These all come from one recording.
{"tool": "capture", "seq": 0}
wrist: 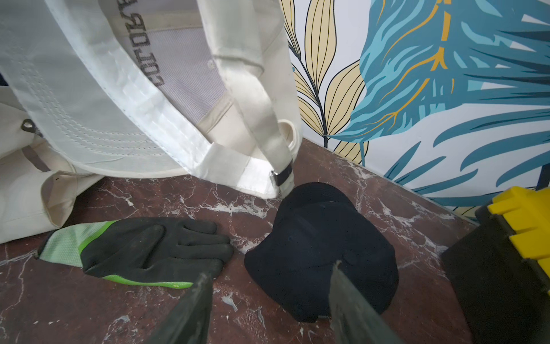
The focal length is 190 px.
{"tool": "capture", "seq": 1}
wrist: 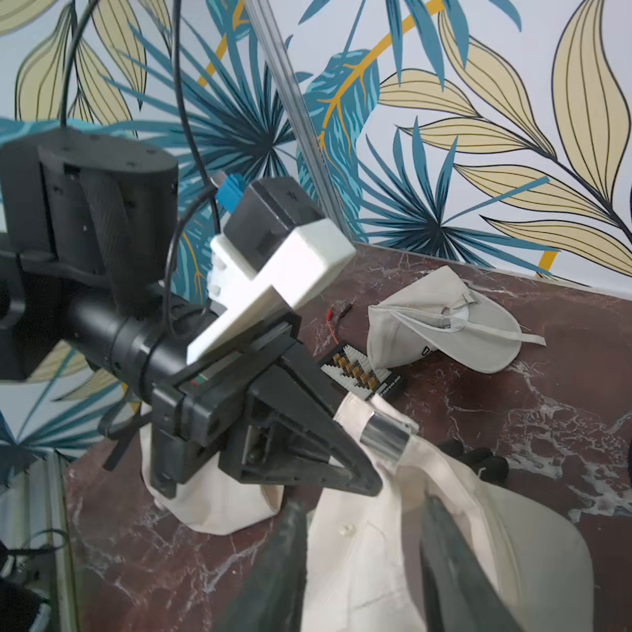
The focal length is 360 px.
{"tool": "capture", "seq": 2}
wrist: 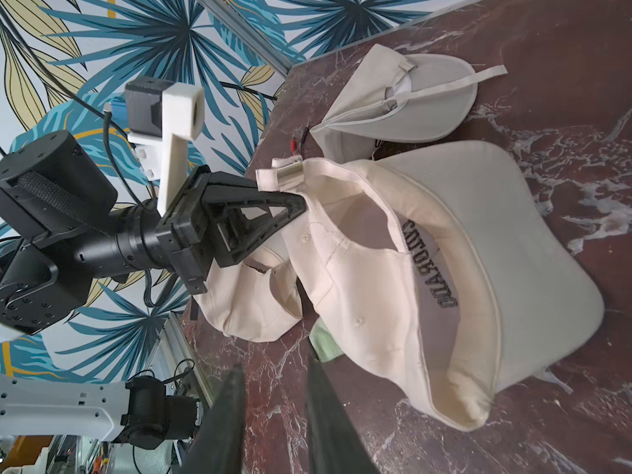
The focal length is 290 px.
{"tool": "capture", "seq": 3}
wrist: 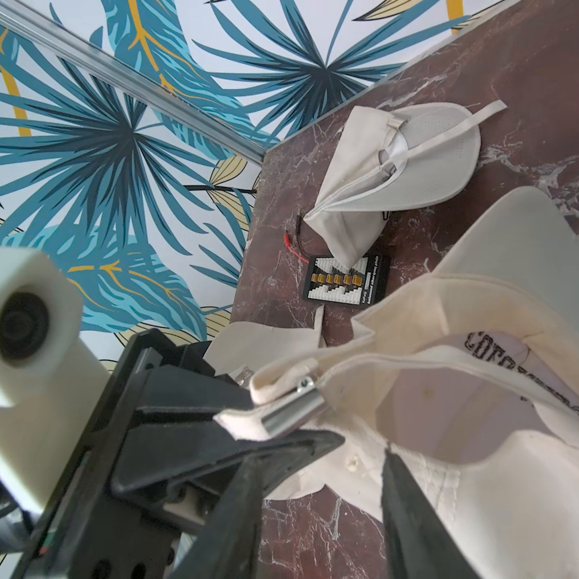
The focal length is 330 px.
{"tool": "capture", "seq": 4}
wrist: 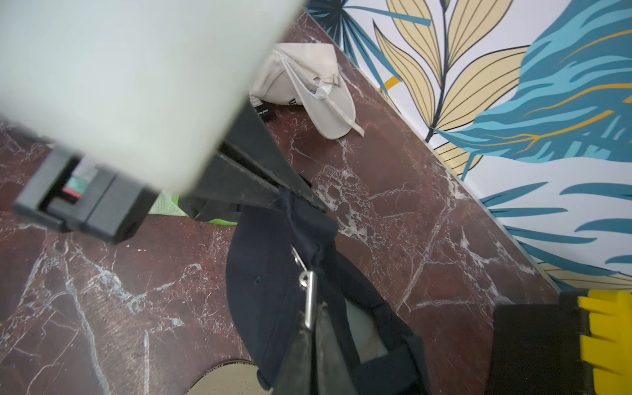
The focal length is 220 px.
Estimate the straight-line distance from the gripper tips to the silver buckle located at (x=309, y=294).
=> ~15 mm
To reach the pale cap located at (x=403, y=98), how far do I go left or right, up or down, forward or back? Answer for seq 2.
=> 176 mm right, 42 mm up, 363 mm forward
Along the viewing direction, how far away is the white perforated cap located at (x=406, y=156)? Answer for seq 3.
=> ~381 mm
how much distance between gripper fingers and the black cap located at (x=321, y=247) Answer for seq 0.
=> ~130 mm
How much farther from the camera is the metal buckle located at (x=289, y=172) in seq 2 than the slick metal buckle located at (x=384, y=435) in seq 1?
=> 51 mm
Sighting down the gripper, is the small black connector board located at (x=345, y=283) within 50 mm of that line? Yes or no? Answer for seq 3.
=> no
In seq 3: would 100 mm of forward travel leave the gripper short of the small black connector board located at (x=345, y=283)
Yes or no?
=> yes
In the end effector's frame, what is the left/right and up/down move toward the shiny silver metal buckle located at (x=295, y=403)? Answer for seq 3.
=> 9 mm left, 3 mm up
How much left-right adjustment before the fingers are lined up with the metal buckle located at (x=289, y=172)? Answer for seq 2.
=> 11 mm right
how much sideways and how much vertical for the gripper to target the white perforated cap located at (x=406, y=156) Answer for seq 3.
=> 98 mm right, 44 mm up
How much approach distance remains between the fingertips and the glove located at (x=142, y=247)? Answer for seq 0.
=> ~135 mm
